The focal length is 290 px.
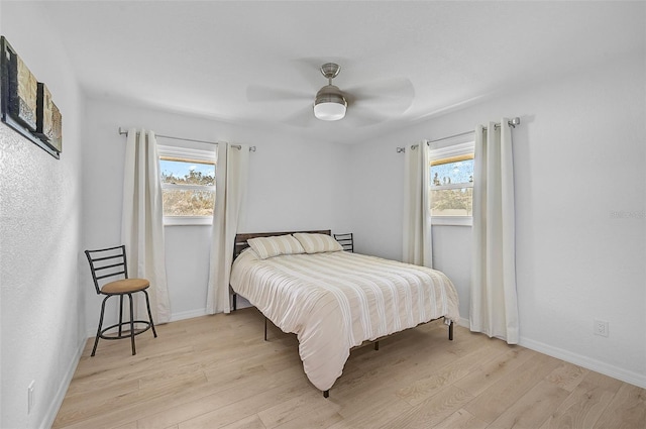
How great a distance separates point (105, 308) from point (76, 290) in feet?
2.01

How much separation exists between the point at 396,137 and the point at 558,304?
2.64 metres

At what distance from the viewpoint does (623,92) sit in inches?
86.4

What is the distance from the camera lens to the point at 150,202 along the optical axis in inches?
124

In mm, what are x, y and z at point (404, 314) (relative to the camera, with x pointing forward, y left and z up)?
(2371, -674, -828)

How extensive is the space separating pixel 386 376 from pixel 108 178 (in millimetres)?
3341

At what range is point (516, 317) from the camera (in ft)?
8.90

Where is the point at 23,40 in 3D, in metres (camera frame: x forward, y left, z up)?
(1.40, 1.47, 0.85)

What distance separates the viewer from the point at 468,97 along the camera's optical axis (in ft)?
9.53

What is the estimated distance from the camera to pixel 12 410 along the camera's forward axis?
1.21 metres

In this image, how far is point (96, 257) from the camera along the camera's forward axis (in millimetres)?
2963

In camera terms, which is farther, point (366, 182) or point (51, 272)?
point (366, 182)

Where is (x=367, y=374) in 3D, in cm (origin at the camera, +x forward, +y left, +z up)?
(224, -35, -126)

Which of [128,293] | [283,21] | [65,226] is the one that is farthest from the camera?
[128,293]

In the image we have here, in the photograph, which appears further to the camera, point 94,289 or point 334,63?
point 94,289

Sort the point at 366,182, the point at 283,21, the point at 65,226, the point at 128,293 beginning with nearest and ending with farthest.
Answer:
1. the point at 283,21
2. the point at 65,226
3. the point at 128,293
4. the point at 366,182

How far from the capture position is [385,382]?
84.4 inches

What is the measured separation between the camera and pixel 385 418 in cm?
177

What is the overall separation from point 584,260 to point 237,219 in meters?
3.55

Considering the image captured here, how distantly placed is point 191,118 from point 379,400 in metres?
3.52

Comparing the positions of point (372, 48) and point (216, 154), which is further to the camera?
point (216, 154)

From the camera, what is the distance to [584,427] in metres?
1.70

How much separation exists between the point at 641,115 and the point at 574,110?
1.35ft
